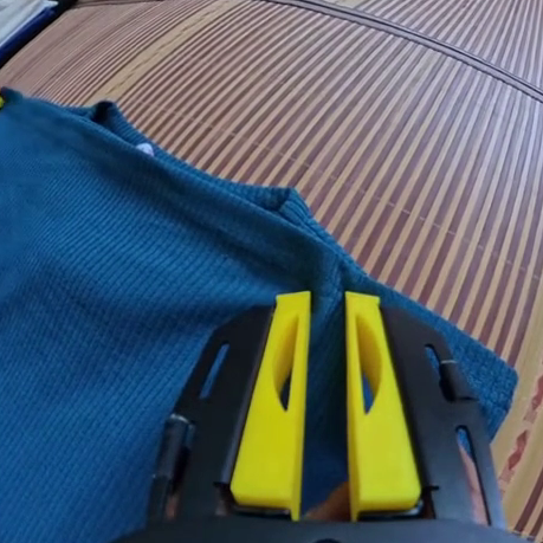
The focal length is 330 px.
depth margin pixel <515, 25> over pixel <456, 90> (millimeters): 105
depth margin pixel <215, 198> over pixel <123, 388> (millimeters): 57
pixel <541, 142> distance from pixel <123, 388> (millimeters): 629
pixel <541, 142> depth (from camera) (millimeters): 366
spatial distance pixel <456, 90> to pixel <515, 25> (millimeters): 433
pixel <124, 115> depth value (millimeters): 476
